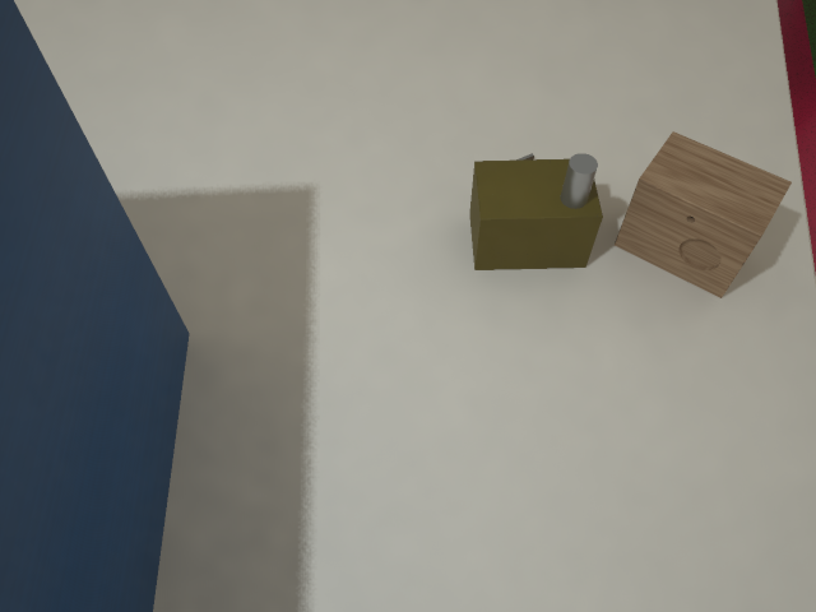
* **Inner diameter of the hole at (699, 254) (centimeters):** 2.3
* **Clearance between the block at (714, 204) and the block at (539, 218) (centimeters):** 1.9
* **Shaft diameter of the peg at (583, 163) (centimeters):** 1.4
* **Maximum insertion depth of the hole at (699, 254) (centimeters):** 0.3
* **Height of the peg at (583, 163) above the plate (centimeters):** 2.6
